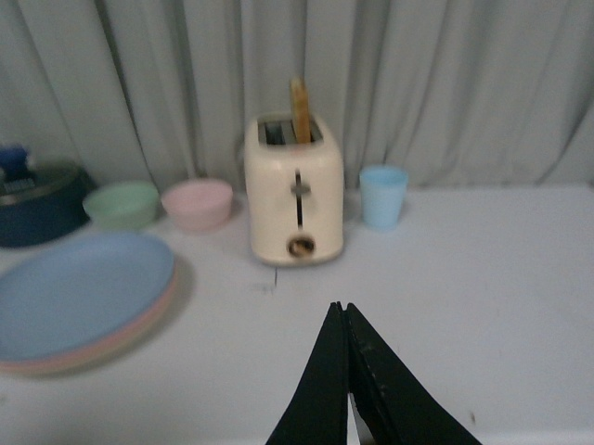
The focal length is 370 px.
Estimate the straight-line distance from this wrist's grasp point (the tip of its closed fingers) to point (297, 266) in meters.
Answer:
0.428

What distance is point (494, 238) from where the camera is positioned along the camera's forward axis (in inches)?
22.76

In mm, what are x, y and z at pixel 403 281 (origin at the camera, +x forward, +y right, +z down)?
(498, 143, 73)

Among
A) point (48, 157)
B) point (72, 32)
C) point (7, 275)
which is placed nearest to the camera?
point (7, 275)

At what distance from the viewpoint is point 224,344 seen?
1.352 feet

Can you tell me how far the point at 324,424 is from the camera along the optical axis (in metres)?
0.061

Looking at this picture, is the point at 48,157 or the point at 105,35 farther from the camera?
the point at 48,157

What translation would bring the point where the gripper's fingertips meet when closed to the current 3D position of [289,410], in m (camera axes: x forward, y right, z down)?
(-0.036, -0.009, 0.009)

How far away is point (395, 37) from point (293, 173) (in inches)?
11.04

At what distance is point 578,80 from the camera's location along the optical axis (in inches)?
23.68

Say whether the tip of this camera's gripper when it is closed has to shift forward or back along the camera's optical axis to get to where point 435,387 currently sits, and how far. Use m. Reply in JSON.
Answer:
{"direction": "forward", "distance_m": 0.265}

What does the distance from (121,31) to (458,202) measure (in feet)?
2.071

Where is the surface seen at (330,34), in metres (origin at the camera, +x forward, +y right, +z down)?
(0.538, 0.049, -0.282)

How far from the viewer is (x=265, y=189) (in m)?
0.461

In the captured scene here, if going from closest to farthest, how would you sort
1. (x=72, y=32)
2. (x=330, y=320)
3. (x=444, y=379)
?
(x=330, y=320) < (x=444, y=379) < (x=72, y=32)

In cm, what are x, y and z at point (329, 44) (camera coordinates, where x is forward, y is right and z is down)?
(54.5, 4.8, -27.2)

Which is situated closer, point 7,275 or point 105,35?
point 7,275

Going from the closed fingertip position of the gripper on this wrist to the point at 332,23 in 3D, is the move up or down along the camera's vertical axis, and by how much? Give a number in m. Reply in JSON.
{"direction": "up", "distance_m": 0.316}

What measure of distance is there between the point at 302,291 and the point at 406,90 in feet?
1.205

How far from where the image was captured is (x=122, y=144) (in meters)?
0.651

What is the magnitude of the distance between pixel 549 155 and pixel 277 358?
0.633 metres

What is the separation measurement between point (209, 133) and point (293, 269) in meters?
0.286

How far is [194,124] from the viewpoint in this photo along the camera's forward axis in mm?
638

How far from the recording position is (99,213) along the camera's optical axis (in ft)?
2.079

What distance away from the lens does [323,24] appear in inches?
20.93

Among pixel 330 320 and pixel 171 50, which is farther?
pixel 171 50

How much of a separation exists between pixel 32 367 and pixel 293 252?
306mm
